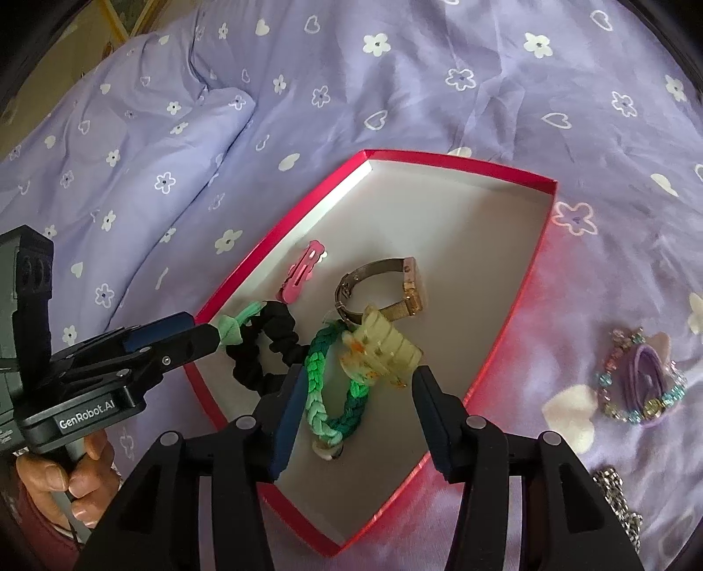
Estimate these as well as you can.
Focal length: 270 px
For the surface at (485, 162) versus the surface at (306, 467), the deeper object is the surface at (485, 162).
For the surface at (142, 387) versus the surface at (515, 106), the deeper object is the surface at (515, 106).
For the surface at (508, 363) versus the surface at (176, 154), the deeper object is the surface at (176, 154).
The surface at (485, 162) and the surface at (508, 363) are 17.0 cm apart.
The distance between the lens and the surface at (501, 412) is 11.6 cm.
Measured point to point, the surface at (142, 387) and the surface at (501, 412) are 17.5 cm apart.
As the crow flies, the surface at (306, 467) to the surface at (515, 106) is 41.7 cm.
